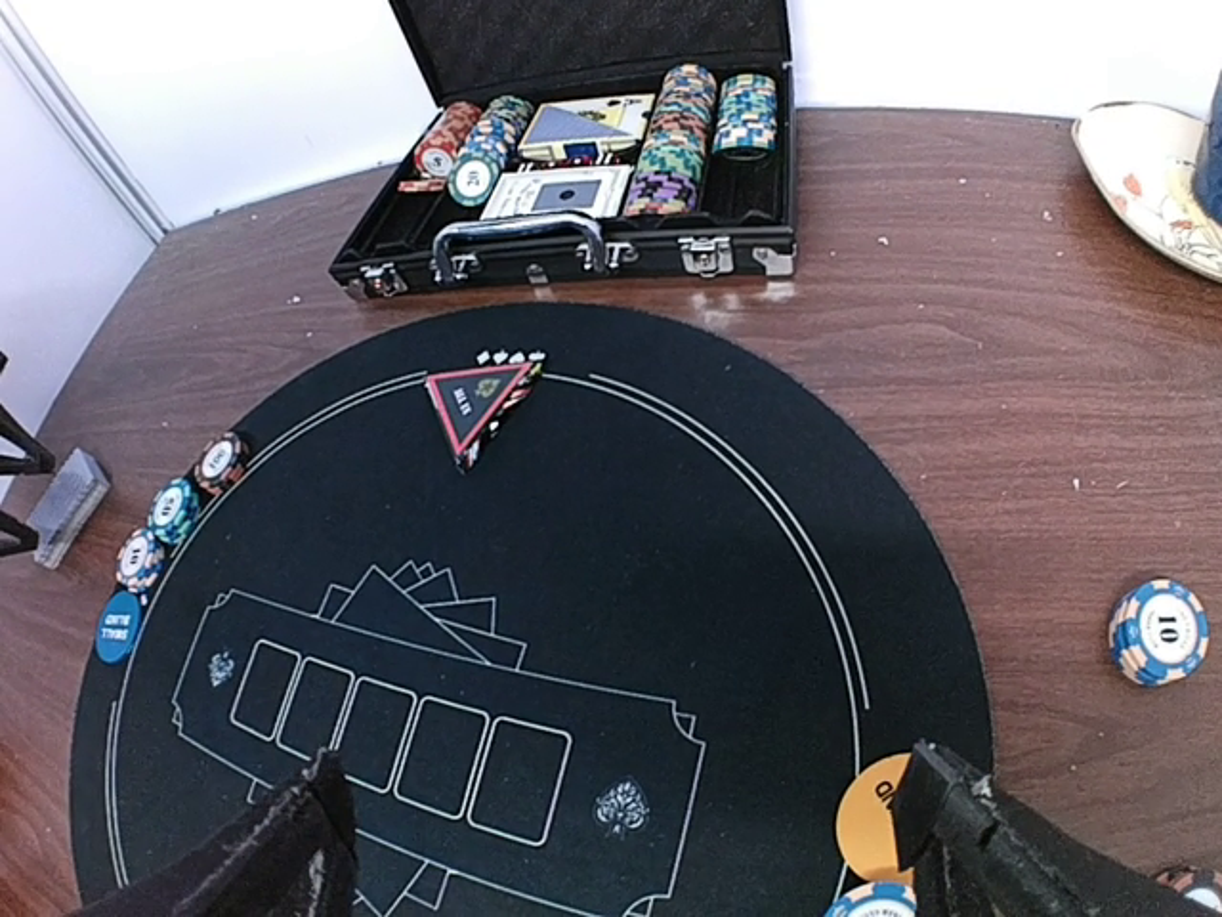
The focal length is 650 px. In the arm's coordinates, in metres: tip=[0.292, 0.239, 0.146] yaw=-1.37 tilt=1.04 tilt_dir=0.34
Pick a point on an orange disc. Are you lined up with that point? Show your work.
Orange disc: pixel (863, 820)
Spot straight below the gripper: (726, 822)
Error right in the image ≈ 0.047 m
Error up in the image ≈ -0.005 m
Image right, in the arm's axes = (cos(yaw), sin(yaw)) = (cos(-1.37), sin(-1.37)) = (0.199, -0.980)
Image up, in the arm's axes = (-sin(yaw), cos(yaw)) = (0.980, 0.199)
Move = error right × image right + error up × image up = 0.047 × (0.199, -0.980) + (-0.005) × (0.980, 0.199) = (0.004, -0.047) m
New position = tip + move = (0.292, 0.239) + (0.004, -0.047) = (0.296, 0.192) m
Distance to move = √(0.004² + (-0.047)²) = 0.047 m
Lined up (within 0.02 m)? 0.047 ≥ 0.02, so no
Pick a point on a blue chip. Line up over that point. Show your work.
Blue chip: pixel (121, 619)
Spot straight below the gripper: (726, 822)
Error right in the image ≈ -0.353 m
Error up in the image ≈ 0.088 m
Image right, in the arm's axes = (cos(yaw), sin(yaw)) = (cos(-1.37), sin(-1.37)) = (0.199, -0.980)
Image up, in the arm's axes = (-sin(yaw), cos(yaw)) = (0.980, 0.199)
Move = error right × image right + error up × image up = -0.353 × (0.199, -0.980) + 0.088 × (0.980, 0.199) = (0.016, 0.363) m
New position = tip + move = (0.292, 0.239) + (0.016, 0.363) = (0.308, 0.602) m
Distance to move = √(0.016² + 0.363²) = 0.363 m
Lined up before the move (within 0.02 m)? 0.363 ≥ 0.02, so no
